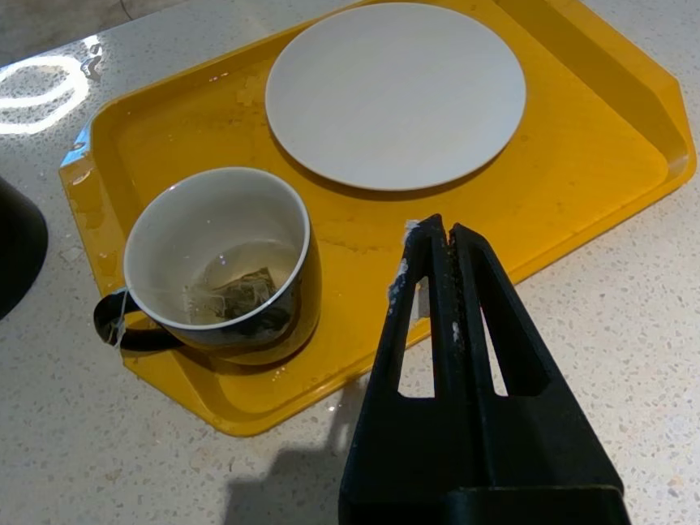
Q1. Estimate depth: the mug near (222, 264).
(a) 31 centimeters (b) 9 centimeters (c) 17 centimeters
A1. (a)

Q2. Give me the depth of the white plate near (395, 94).
(a) 43 centimeters (b) 114 centimeters (c) 186 centimeters (d) 70 centimeters
A2. (a)

Q3. I'd like to know the width of the white plate near (395, 94).
(a) 33 centimeters (b) 20 centimeters (c) 55 centimeters (d) 12 centimeters
A3. (b)

Q4. How far away from the viewer does the yellow tray near (593, 161) sit?
(a) 20 centimeters (b) 40 centimeters
A4. (b)

